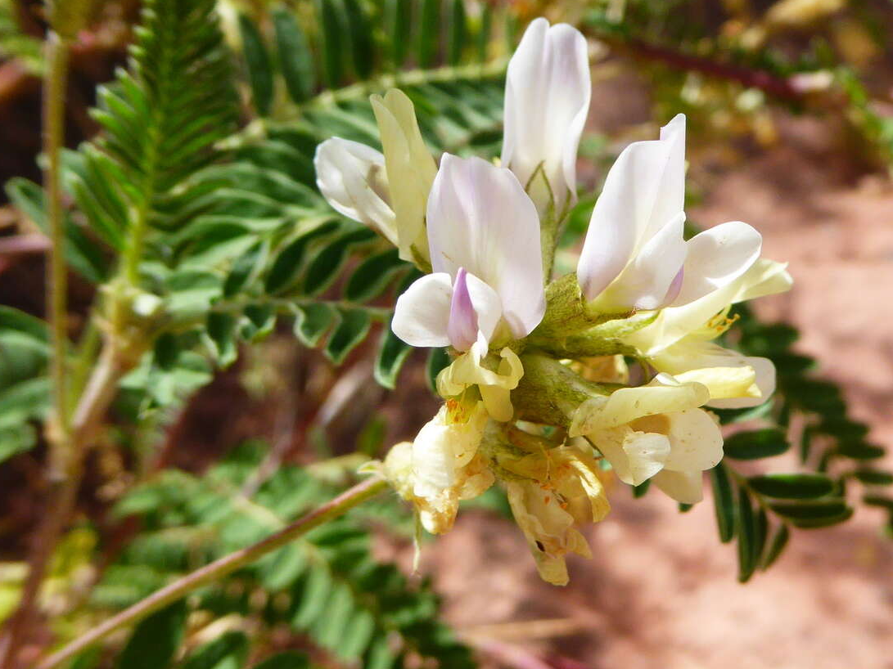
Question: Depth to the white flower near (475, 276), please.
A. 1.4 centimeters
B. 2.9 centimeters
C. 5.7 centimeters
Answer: C. 5.7 centimeters

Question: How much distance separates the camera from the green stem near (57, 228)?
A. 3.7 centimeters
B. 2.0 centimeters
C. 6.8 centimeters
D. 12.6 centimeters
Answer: C. 6.8 centimeters

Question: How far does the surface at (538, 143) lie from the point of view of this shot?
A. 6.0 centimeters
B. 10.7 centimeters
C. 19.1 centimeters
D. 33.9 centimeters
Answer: A. 6.0 centimeters

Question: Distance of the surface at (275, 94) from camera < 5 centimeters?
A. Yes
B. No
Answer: B. No

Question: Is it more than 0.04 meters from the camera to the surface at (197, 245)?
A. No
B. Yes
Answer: B. Yes

